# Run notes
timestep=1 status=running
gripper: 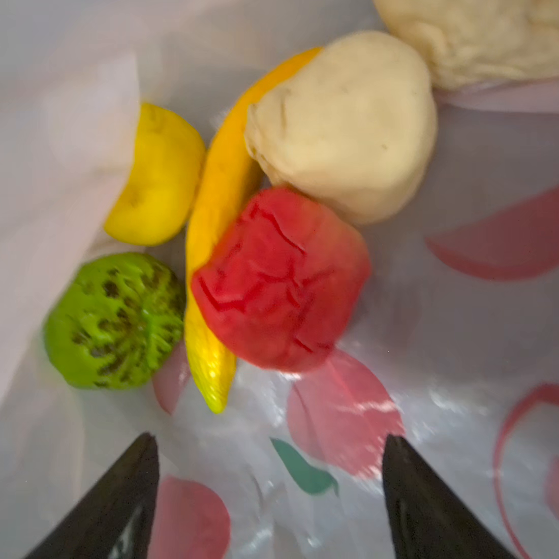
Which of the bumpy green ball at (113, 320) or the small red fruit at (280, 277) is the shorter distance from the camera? small red fruit
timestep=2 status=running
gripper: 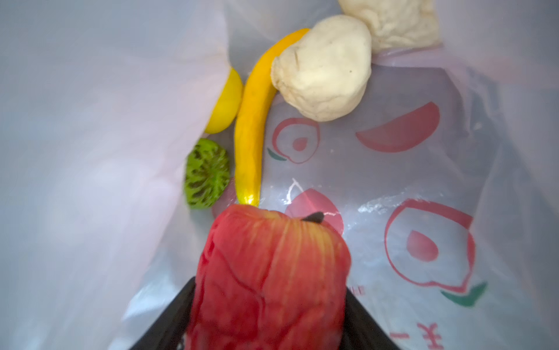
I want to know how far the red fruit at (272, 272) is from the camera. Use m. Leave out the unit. 0.067
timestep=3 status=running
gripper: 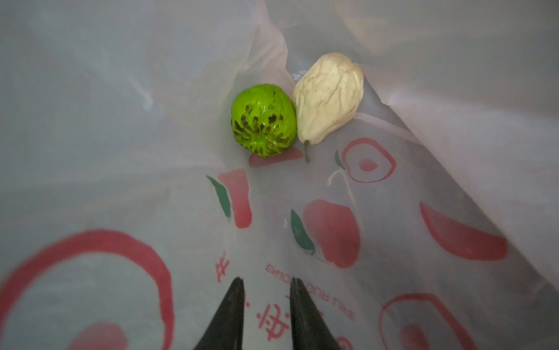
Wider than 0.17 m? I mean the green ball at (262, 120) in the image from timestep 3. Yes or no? No
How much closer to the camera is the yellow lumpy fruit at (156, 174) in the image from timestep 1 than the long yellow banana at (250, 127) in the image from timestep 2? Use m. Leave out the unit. 0.029
